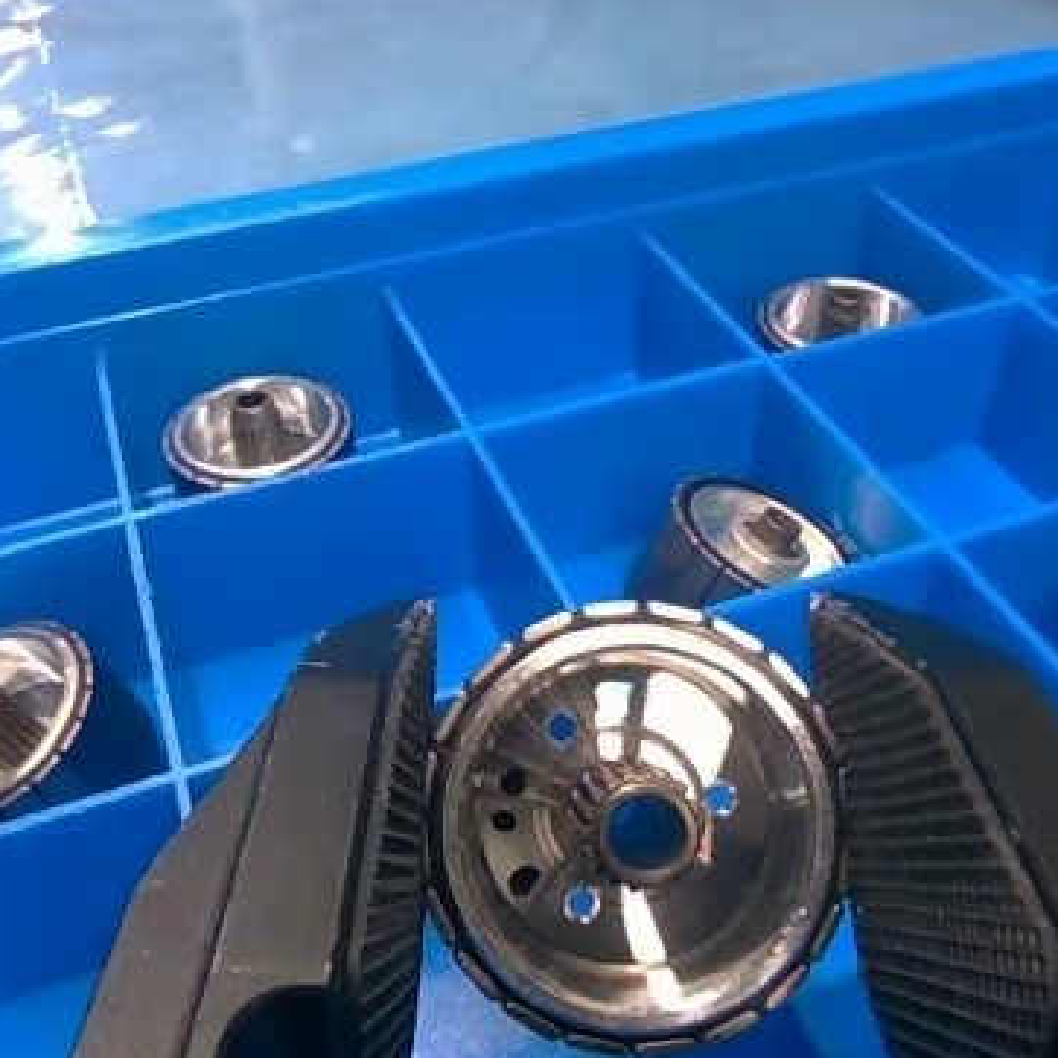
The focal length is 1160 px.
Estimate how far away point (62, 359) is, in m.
0.210
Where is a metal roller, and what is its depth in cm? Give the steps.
Location: (633, 805)
Opposite edges: (635, 604), (635, 1047)
Span in the image = 1047 - 604 = 443 px
Physical span: about 3.4 cm
Distance from the camera = focal length * physical span / span in the image = 1160 * 3.4 / 443 = 8.9 cm
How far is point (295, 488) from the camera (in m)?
0.189
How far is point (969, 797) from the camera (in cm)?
7.0
